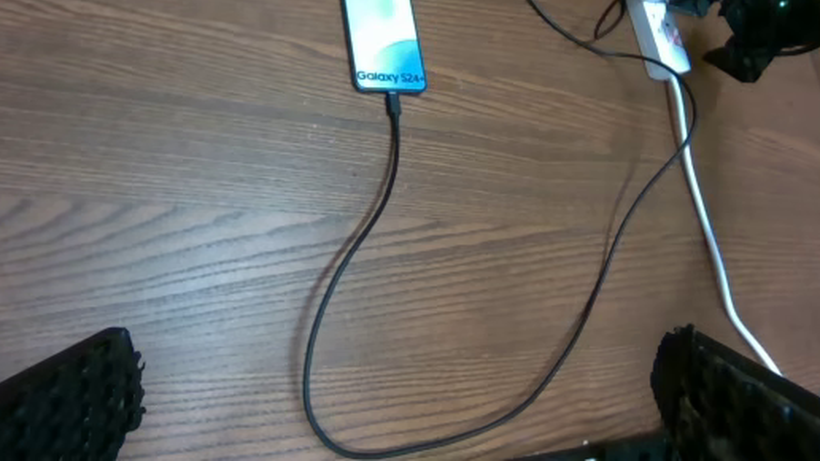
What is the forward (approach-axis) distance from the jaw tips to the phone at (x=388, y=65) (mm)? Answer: Around 416mm to go.
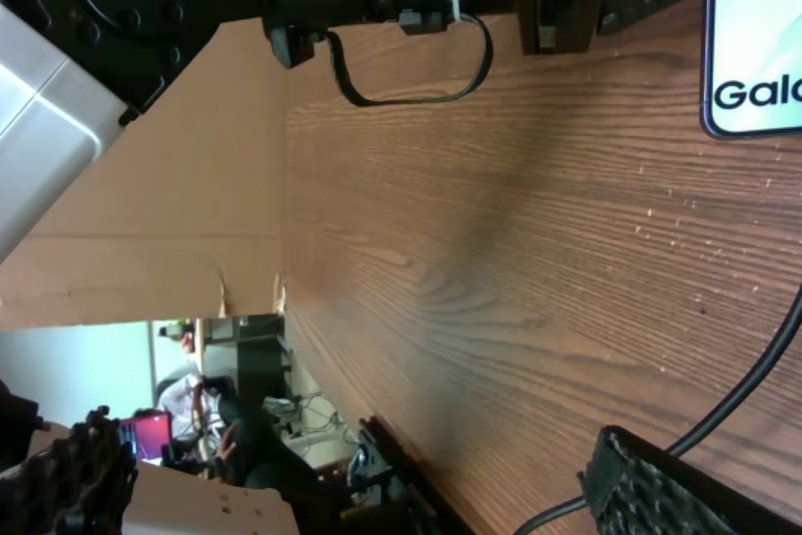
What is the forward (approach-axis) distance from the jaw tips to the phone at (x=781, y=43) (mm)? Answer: Around 136mm to go.
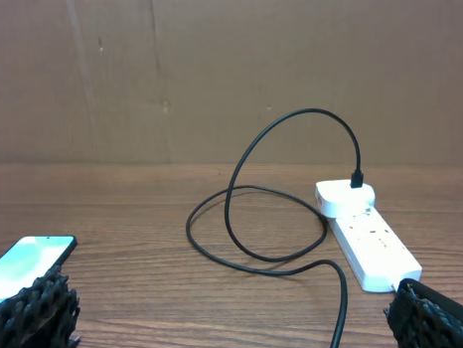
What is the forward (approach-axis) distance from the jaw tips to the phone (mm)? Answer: Around 240mm to go.
